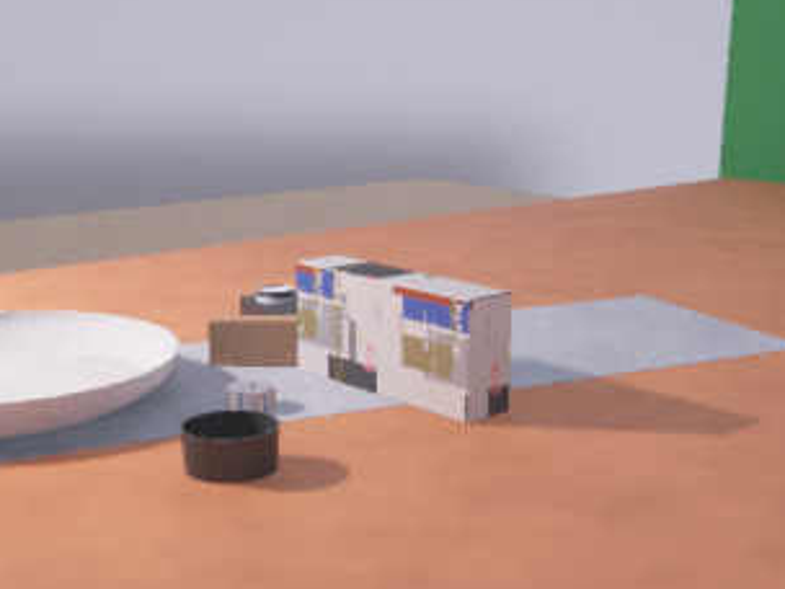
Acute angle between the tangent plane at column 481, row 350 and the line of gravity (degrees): 0
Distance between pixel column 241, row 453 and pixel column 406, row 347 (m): 0.16
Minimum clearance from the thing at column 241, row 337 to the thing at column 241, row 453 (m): 0.18
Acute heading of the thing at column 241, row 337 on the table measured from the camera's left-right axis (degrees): 0
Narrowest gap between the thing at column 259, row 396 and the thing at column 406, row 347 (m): 0.06
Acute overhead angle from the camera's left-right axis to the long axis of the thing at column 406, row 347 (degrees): 48
